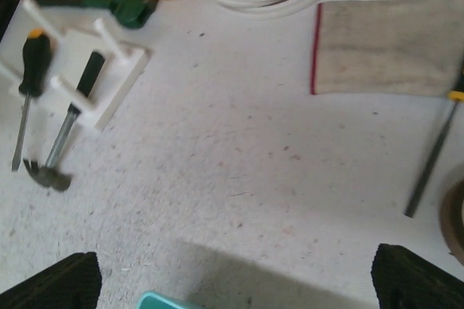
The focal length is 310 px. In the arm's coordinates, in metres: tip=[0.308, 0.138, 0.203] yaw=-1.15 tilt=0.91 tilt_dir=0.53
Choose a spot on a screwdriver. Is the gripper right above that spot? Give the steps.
Screwdriver: pixel (459, 95)
Where the gripper would land: (267, 287)
Error right in the image ≈ 0.181 m
Error up in the image ≈ 0.155 m
Image right, in the arm's axes = (cos(yaw), sin(yaw)) = (cos(-1.15), sin(-1.15)) = (0.408, -0.913)
Image up, in the arm's axes = (-sin(yaw), cos(yaw)) = (0.913, 0.408)
Move = error right · image right + error up · image up = 0.181 · (0.408, -0.913) + 0.155 · (0.913, 0.408) = (0.215, -0.102) m
Goal = tip + move = (0.308, 0.138) + (0.215, -0.102) = (0.523, 0.036) m
Length of the move = √(0.215² + (-0.102)²) = 0.238 m
Lined up (within 0.02 m)? 0.238 ≥ 0.02, so no
